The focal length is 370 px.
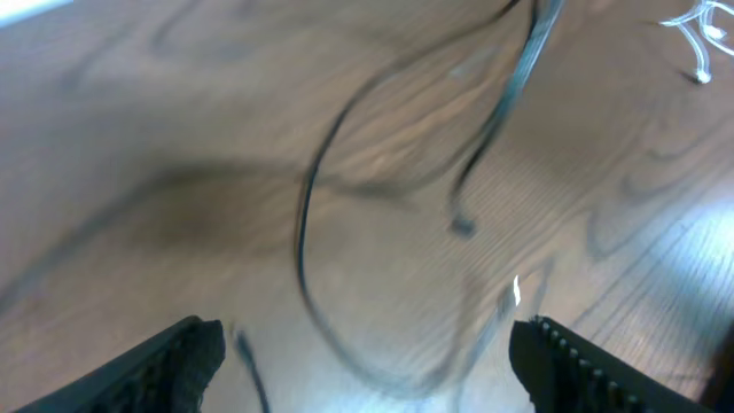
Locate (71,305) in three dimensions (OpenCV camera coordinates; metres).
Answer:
(-0.235, 0.078, 0.291)

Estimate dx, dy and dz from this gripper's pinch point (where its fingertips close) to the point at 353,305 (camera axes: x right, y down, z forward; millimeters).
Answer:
(-13, 54, 236)

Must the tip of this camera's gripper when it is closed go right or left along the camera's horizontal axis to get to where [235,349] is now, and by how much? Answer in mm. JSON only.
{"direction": "left", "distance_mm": 108}

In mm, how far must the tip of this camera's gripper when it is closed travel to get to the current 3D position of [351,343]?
240

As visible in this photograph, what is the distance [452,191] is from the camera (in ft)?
1.284

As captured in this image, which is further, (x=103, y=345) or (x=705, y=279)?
(x=705, y=279)

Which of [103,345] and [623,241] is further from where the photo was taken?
[623,241]

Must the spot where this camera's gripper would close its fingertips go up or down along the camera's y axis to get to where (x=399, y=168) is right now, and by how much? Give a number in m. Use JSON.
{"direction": "up", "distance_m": 0.074}

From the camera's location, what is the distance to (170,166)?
0.345 metres

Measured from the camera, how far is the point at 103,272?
11.95 inches

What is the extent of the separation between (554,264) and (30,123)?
0.519 metres

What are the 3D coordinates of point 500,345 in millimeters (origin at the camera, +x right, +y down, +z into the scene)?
(121, 128, 343)

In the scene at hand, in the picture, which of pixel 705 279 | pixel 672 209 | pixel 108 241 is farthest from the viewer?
pixel 672 209

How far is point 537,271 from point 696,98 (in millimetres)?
386

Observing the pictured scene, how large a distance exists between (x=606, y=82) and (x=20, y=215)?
65.8cm

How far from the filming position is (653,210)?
17.03 inches

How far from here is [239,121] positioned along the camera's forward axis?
1.227ft

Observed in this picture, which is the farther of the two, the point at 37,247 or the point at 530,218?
the point at 530,218

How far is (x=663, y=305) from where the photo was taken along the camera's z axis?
0.390 meters

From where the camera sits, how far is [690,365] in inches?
14.62

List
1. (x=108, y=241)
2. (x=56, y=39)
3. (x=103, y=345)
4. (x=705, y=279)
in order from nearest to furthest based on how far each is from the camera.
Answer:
(x=103, y=345) → (x=108, y=241) → (x=56, y=39) → (x=705, y=279)

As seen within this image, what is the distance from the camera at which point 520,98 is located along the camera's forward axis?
45.5cm

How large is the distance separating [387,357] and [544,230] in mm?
214

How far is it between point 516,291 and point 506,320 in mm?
31

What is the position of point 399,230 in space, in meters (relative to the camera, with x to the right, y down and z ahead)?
(0.029, 0.022, 0.365)

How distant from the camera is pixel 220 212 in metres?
0.338

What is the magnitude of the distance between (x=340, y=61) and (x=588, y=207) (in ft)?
1.069
